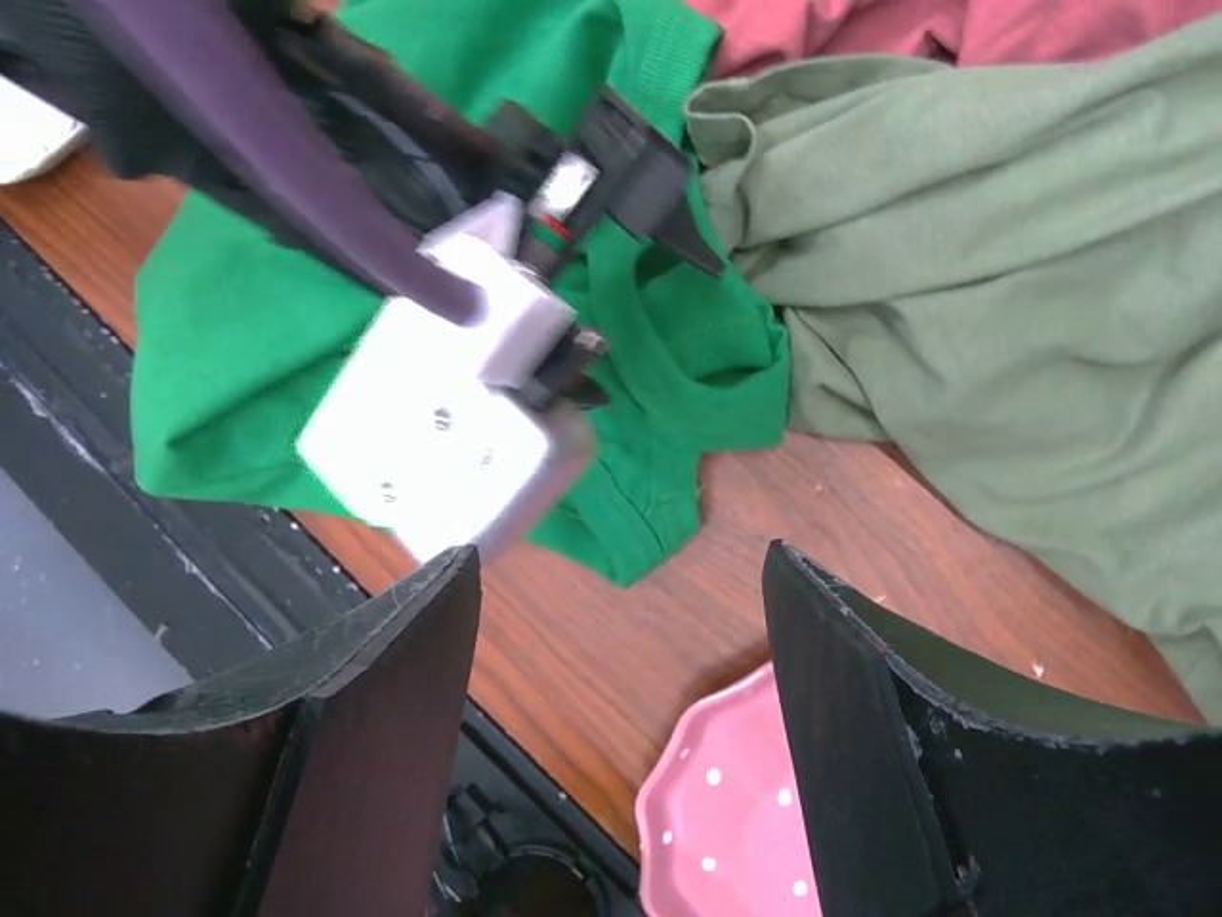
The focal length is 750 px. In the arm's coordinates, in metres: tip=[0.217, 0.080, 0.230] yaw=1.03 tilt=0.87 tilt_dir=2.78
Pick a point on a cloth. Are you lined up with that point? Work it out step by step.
Cloth: at (249, 325)
Going straight down, the gripper lands at: (717, 495)
Offset right in the picture ≈ -0.223 m
Offset up in the picture ≈ 0.082 m
Picture right, in the arm's axes = (cos(yaw), sin(yaw)) = (cos(1.03), sin(1.03)) = (0.515, 0.857)
Picture up, in the arm's axes = (-sin(yaw), cos(yaw)) = (-0.857, 0.515)
Move = offset right · picture right + offset up · picture up = -0.223 · (0.515, 0.857) + 0.082 · (-0.857, 0.515) = (-0.185, -0.149) m
Target = tip + move = (0.217, 0.080) + (-0.185, -0.149) = (0.032, -0.069) m
Length of the move = √((-0.185)² + (-0.149)²) = 0.238 m
Lined up (within 0.02 m)? 0.238 ≥ 0.02, so no
